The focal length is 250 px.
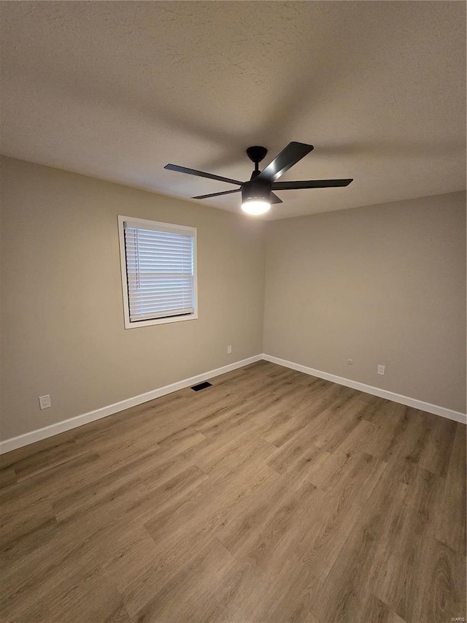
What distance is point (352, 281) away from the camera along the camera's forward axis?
3.35 metres

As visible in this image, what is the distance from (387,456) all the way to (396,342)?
139cm

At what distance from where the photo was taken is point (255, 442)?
2348mm

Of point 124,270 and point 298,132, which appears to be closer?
point 298,132

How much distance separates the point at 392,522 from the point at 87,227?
3339mm

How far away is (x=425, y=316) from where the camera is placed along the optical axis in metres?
2.82

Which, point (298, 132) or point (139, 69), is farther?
point (298, 132)

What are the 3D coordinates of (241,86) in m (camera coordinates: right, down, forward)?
(0.04, -1.06, 1.18)

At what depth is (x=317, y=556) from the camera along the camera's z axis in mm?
1412

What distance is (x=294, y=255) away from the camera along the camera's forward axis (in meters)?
3.91

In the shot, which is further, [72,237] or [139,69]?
[72,237]

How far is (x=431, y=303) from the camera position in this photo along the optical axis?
9.08 feet

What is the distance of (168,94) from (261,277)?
125 inches

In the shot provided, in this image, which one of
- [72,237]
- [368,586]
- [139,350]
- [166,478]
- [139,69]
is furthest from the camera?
[139,350]

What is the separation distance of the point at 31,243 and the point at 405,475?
11.8 feet

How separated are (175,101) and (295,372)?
3591 mm

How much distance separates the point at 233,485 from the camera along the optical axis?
6.16 feet

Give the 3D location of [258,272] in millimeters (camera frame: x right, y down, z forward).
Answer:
(422, -660, 4203)

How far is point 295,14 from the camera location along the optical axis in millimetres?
839

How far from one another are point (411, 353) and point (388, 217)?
1.63m

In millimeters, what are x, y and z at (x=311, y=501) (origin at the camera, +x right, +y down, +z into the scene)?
(548, 1326, 1754)

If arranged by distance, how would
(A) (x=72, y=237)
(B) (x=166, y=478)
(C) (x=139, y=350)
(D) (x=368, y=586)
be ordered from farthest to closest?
(C) (x=139, y=350) → (A) (x=72, y=237) → (B) (x=166, y=478) → (D) (x=368, y=586)

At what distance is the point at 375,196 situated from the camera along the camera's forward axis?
2.76 m
